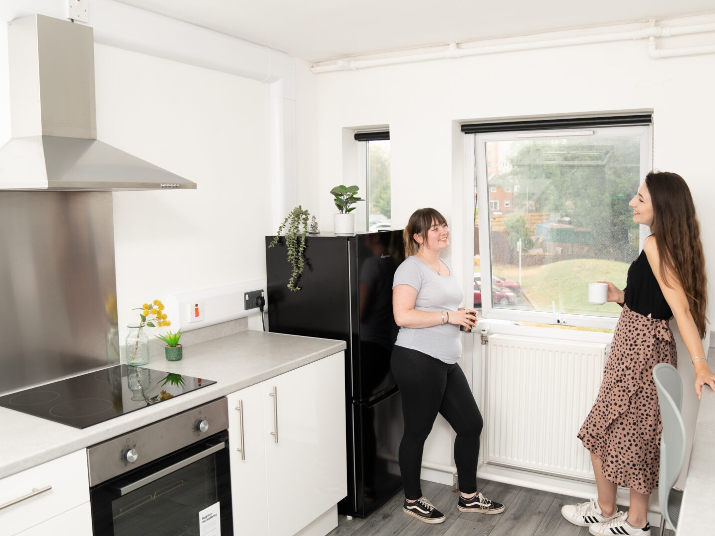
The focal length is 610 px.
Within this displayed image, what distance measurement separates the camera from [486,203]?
11.4ft

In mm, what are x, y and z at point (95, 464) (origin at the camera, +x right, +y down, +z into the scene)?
(-764, 572, 1795)

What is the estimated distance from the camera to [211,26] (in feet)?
9.32

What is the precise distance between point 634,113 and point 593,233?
0.63 meters

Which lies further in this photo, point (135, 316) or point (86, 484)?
point (135, 316)

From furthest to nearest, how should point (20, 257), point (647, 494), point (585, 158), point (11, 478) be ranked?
1. point (585, 158)
2. point (647, 494)
3. point (20, 257)
4. point (11, 478)

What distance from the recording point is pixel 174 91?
9.09 feet

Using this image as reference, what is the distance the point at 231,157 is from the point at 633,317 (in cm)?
204

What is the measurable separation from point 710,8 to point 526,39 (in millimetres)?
806

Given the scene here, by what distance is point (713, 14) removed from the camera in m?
2.67

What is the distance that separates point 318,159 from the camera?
145 inches

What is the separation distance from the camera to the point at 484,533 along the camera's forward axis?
2.89 meters

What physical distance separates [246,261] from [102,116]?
1.03 meters

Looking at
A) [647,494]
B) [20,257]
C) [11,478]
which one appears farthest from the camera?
[647,494]

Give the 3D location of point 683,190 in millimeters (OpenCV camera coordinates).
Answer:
(1322, -313, 2443)

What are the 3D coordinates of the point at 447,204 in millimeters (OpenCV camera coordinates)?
(491, -348, 3312)

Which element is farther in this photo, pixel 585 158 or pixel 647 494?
pixel 585 158

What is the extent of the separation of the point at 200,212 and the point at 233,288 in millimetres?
409

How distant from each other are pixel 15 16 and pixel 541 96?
2291 millimetres

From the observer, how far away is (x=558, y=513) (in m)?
3.06

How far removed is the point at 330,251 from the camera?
2951 millimetres

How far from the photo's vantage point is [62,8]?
223 cm

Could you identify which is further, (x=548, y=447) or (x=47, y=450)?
(x=548, y=447)
